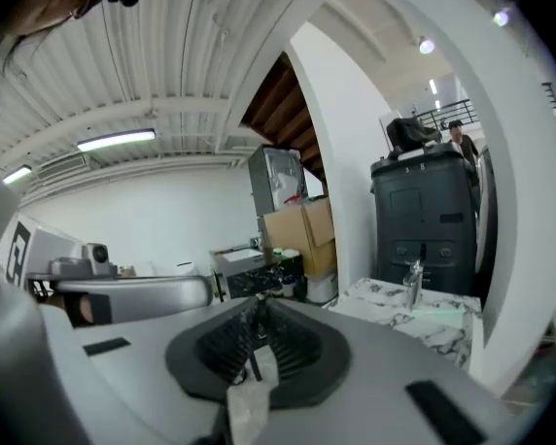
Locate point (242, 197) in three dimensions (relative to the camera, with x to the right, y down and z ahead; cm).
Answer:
(-82.1, -58.2, 331.8)

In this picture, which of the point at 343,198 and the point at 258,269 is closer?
the point at 258,269

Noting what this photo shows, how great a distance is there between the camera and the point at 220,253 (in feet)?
4.406

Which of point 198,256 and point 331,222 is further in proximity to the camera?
point 198,256

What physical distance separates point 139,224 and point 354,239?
342.2 cm

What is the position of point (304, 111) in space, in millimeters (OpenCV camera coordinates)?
(379, -1486, 1702)

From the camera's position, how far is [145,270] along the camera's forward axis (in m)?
2.025

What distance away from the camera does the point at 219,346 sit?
0.197ft

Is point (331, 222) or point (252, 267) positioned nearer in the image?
point (252, 267)

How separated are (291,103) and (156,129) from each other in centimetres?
203.4

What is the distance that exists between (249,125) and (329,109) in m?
1.642

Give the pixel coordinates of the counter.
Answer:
(399, 306)

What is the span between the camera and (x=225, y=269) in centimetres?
79.8

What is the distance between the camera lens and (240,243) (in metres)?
3.193

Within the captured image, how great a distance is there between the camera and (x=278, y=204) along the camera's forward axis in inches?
63.65

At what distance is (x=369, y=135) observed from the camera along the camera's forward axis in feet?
3.944

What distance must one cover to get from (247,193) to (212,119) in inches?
70.46

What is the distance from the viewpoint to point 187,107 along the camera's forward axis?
1389mm
